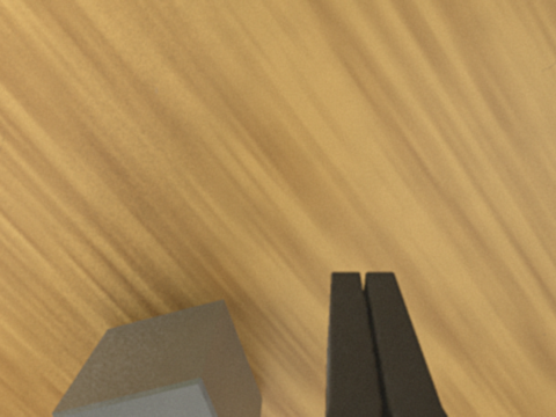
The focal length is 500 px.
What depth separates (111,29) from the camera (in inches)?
6.50

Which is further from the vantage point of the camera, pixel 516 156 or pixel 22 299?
pixel 22 299

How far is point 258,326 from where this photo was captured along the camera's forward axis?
200mm

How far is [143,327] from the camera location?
0.635ft

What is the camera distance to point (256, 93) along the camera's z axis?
17.0 centimetres

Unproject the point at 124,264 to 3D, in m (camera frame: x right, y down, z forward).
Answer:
(-0.059, 0.022, 0.193)

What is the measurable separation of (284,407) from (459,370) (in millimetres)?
75

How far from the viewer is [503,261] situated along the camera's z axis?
18.6 centimetres

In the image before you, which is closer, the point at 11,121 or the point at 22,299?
the point at 11,121

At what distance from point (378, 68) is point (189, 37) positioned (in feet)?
0.209

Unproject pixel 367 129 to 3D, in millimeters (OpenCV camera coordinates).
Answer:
(31, -28, 172)

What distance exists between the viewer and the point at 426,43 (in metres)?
0.162

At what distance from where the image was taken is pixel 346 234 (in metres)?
0.185

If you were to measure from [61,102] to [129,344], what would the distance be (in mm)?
90

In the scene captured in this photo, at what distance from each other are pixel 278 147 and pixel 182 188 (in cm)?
3.8

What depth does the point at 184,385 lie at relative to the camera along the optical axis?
0.493ft

